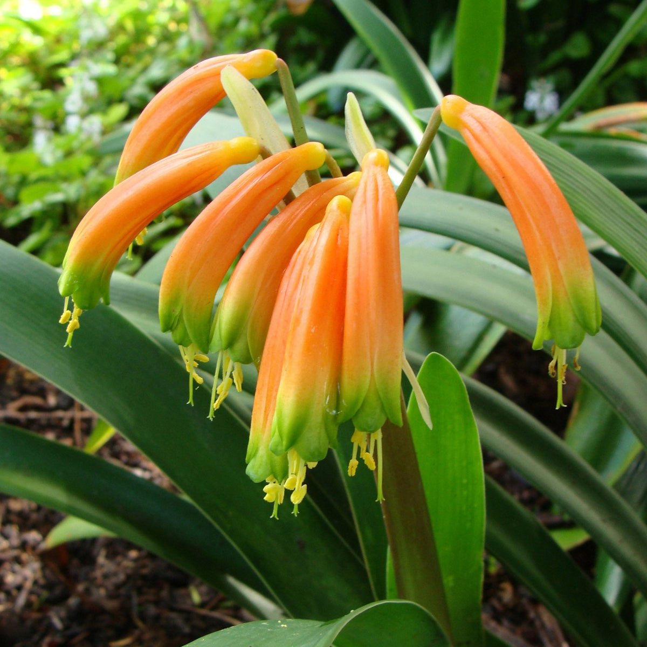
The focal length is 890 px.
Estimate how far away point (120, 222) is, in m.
0.16
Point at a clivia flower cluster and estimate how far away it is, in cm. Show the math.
Pixel: (295, 271)
Endpoints: (94, 209), (575, 345)
Span in pixels = √((575 - 94)² + (345 - 209)²) = 500 px
Real span ≈ 8.5 cm
Depth = focal length × real span / span in pixels = 890 × 8.5 / 500 = 15.1 cm
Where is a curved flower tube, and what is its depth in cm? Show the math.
Pixel: (301, 362)
Endpoints: (273, 514), (337, 196)
Span in pixels = √((337 - 273)² + (514 - 196)²) = 324 px
Real span ≈ 5.2 cm
Depth = focal length × real span / span in pixels = 890 × 5.2 / 324 = 14.3 cm
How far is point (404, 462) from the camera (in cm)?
17.0
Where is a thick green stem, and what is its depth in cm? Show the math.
Pixel: (411, 524)
Endpoints: (401, 398), (449, 637)
Span in pixels = √((449 - 401)² + (637 - 398)²) = 244 px
Real span ≈ 4.8 cm
Depth = focal length × real span / span in pixels = 890 × 4.8 / 244 = 17.5 cm
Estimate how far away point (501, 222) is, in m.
0.22
